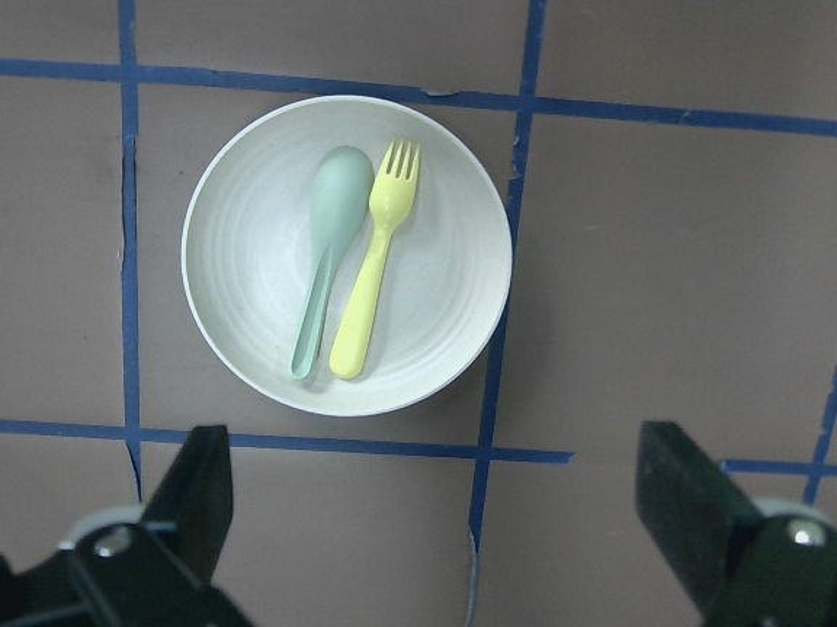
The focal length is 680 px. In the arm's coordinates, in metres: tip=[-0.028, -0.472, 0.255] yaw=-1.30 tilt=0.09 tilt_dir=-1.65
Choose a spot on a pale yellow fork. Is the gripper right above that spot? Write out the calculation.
Pale yellow fork: at (374, 282)
Where the gripper would land: (375, 238)
Gap right in the picture: about -0.001 m
Gap up in the picture: about -0.028 m
Picture right, in the arm's axes = (cos(yaw), sin(yaw)) = (cos(-1.30), sin(-1.30)) = (0.267, -0.964)
Picture up, in the arm's axes = (-sin(yaw), cos(yaw)) = (0.964, 0.267)
Move = gap right * picture right + gap up * picture up = -0.001 * (0.267, -0.964) + (-0.028) * (0.964, 0.267) = (-0.027, -0.007) m
Goal = tip + move = (-0.028, -0.472) + (-0.027, -0.007) = (-0.055, -0.479) m
Distance to move = sqrt((-0.027)^2 + (-0.007)^2) = 0.028 m
Lined up (within 0.02 m)? 0.028 >= 0.02, so no
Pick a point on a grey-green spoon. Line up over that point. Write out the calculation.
Grey-green spoon: at (323, 243)
Where the gripper would land: (375, 238)
Gap right in the picture: about -0.032 m
Gap up in the picture: about -0.002 m
Picture right, in the arm's axes = (cos(yaw), sin(yaw)) = (cos(-1.30), sin(-1.30)) = (0.267, -0.964)
Picture up, in the arm's axes = (-sin(yaw), cos(yaw)) = (0.964, 0.267)
Move = gap right * picture right + gap up * picture up = -0.032 * (0.267, -0.964) + (-0.002) * (0.964, 0.267) = (-0.010, 0.030) m
Goal = tip + move = (-0.028, -0.472) + (-0.010, 0.030) = (-0.038, -0.442) m
Distance to move = sqrt((-0.010)^2 + 0.030^2) = 0.032 m
Lined up before the move (within 0.02 m)? 0.032 >= 0.02, so no
